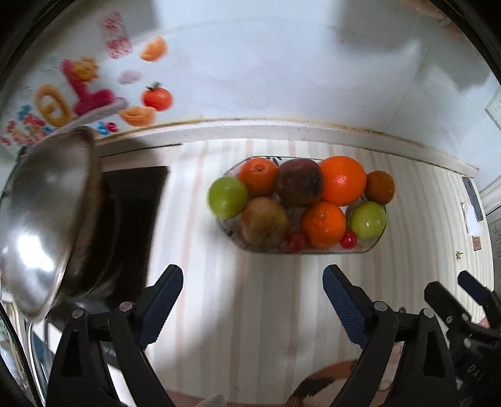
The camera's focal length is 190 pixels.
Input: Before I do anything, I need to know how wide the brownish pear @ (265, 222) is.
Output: Probably around 6.5 centimeters.
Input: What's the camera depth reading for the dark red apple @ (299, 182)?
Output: 23.3 centimeters from the camera.
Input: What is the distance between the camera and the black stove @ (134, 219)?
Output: The black stove @ (134, 219) sits about 30.7 centimeters away.
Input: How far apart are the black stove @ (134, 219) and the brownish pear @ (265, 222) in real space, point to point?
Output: Around 24.3 centimeters, point to point.
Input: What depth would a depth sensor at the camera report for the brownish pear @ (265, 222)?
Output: It's roughly 23.9 centimeters from the lens.
